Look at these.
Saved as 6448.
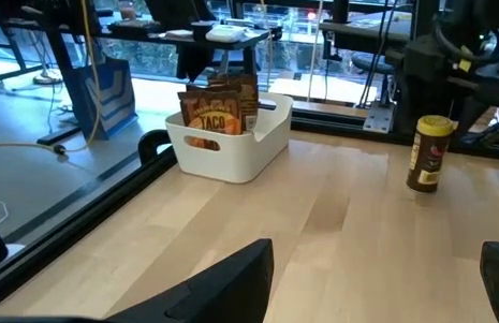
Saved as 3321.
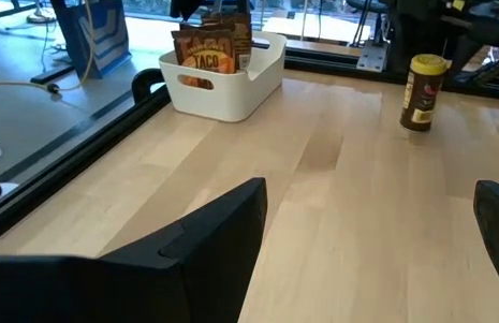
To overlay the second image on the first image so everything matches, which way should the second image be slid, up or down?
down

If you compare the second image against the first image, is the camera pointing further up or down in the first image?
up

